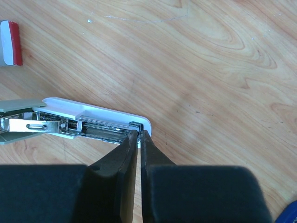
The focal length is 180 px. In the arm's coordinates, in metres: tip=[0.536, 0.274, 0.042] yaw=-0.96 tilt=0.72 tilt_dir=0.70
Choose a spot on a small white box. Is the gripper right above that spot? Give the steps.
Small white box: at (10, 42)
Spot straight below the gripper: (141, 129)
Gap right in the image ≈ -0.117 m
Gap up in the image ≈ 0.077 m
Image right, in the arm's axes = (cos(yaw), sin(yaw)) = (cos(-0.96), sin(-0.96)) = (0.574, -0.819)
Image up, in the arm's axes = (-sin(yaw), cos(yaw)) = (0.819, 0.574)
Move = gap right × image right + gap up × image up = -0.117 × (0.574, -0.819) + 0.077 × (0.819, 0.574) = (-0.004, 0.140) m
Target = tip + move = (0.536, 0.274) + (-0.004, 0.140) = (0.532, 0.414) m
Length of the move = √((-0.004)² + 0.140²) = 0.140 m
Lined up (within 0.02 m)? 0.140 ≥ 0.02, so no
